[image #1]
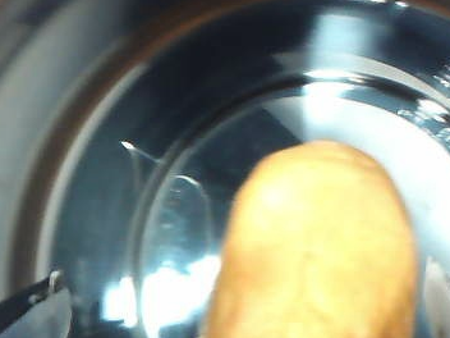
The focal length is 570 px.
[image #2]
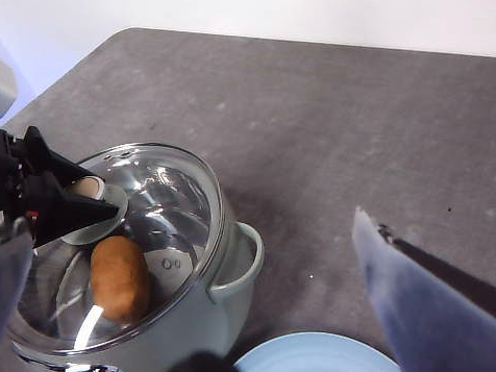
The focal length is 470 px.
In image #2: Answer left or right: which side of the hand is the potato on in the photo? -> left
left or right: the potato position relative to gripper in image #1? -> right
